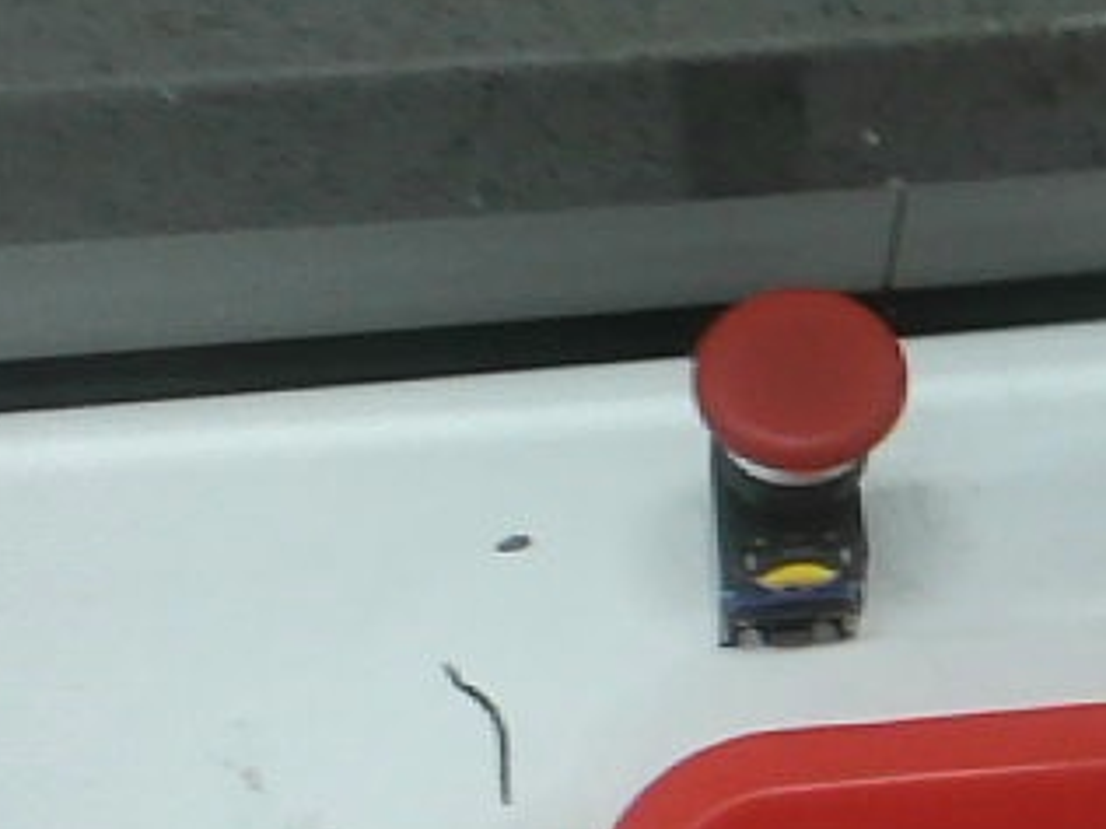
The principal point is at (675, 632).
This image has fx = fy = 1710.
(1) Can you work out the 3D position of the red button relative to the camera? Please use x right, y down, z forward and give the numbers in inches.
Solution: 0.9, -1.8, 11.9
